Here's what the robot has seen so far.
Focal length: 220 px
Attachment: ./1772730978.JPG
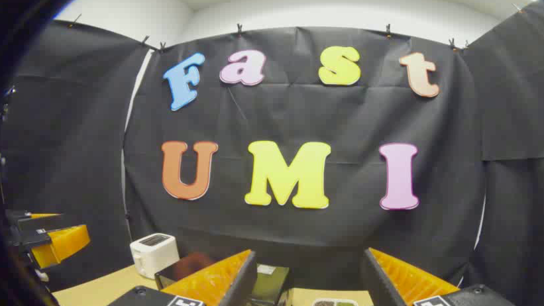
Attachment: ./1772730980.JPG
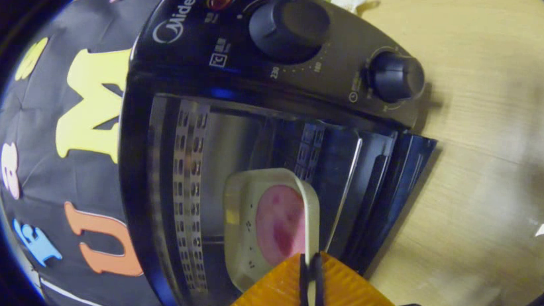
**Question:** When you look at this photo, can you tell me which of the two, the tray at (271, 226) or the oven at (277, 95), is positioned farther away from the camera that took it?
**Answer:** the tray

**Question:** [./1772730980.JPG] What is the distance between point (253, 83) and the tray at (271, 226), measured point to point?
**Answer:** about 0.14 m

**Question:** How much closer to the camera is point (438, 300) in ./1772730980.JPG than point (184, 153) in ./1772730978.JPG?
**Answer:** 0.88 m

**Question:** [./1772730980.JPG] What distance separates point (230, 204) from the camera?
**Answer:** about 0.22 m

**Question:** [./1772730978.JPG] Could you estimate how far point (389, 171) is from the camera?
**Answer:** about 0.74 m

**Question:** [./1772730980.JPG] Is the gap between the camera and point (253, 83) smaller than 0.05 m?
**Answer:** no

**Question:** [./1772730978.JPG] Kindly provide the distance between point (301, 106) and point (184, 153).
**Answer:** about 0.60 m

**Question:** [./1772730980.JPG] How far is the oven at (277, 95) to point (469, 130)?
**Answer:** about 0.14 m

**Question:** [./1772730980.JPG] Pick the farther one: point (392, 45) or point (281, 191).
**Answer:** point (281, 191)

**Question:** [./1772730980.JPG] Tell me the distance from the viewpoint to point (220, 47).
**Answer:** about 0.07 m

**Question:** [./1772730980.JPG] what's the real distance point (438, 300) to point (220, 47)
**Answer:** about 0.25 m

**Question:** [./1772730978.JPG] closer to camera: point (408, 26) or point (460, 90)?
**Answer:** point (460, 90)

